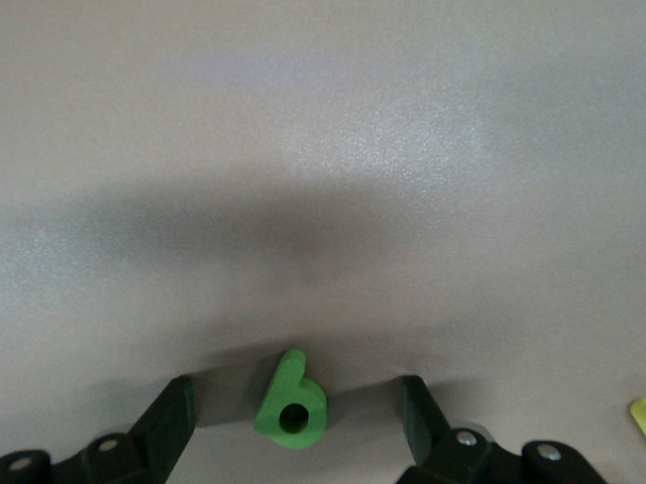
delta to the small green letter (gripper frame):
0 centimetres left / 0 centimetres down / 2 centimetres back
